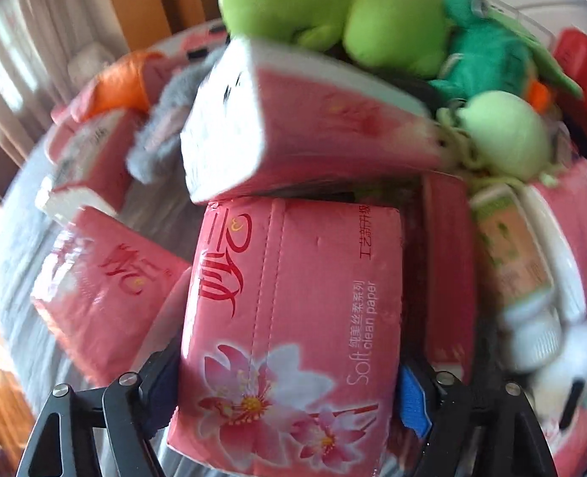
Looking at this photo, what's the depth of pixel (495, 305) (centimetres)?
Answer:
9.8 cm from the camera.
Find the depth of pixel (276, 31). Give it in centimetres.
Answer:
Its depth is about 16.0 cm.
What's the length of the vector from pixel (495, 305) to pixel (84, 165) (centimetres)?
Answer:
Close to 29.3 cm.
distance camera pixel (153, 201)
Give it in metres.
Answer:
Approximately 0.192 m.
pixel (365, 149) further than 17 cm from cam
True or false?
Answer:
False.
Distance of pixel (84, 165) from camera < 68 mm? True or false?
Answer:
False.
